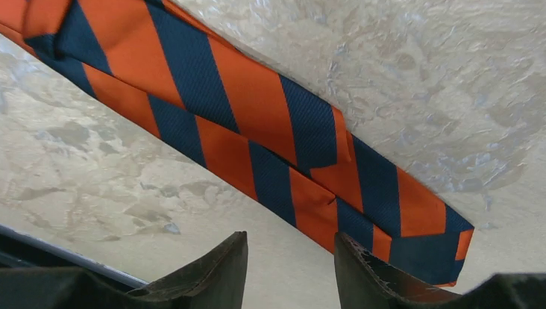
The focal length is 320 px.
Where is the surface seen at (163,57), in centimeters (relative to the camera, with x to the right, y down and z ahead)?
(-4.5, -4.0, 13.7)

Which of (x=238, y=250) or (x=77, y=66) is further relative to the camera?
(x=77, y=66)

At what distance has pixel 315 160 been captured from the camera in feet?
0.515

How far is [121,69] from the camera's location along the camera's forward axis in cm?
14.0

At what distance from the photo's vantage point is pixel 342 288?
11.2 centimetres

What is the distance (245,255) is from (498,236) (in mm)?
148

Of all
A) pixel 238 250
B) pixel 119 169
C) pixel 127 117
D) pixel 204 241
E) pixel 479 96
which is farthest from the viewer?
pixel 204 241

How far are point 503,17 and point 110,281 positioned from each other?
28.2 centimetres

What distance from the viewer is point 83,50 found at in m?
0.137

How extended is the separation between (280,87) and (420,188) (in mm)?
89

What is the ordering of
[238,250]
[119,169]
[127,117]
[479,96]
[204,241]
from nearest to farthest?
[238,250] → [479,96] → [127,117] → [119,169] → [204,241]

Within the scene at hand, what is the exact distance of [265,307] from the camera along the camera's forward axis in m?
0.237

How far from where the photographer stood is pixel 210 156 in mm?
165

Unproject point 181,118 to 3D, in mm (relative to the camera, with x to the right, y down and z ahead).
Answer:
(-43, -17, 156)

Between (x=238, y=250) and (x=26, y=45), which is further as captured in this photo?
(x=26, y=45)

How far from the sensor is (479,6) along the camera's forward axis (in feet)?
0.388

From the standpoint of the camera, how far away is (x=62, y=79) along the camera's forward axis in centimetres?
16.0

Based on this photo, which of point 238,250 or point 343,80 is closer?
point 238,250

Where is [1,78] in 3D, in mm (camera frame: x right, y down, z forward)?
(-131, -36, 164)

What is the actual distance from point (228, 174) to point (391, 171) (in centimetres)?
8.3

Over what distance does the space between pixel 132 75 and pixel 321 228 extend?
0.122 m

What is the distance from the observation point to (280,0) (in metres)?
0.128

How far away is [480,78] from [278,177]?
102 mm
